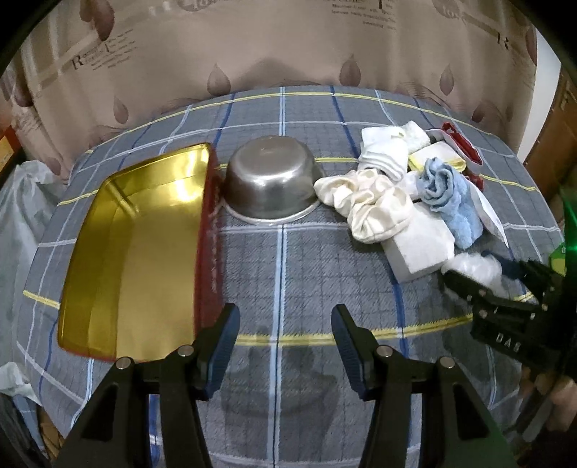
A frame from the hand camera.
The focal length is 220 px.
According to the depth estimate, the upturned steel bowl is 206 millimetres from the camera.
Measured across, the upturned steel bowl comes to 99 millimetres.
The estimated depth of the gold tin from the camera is 216 millimetres.
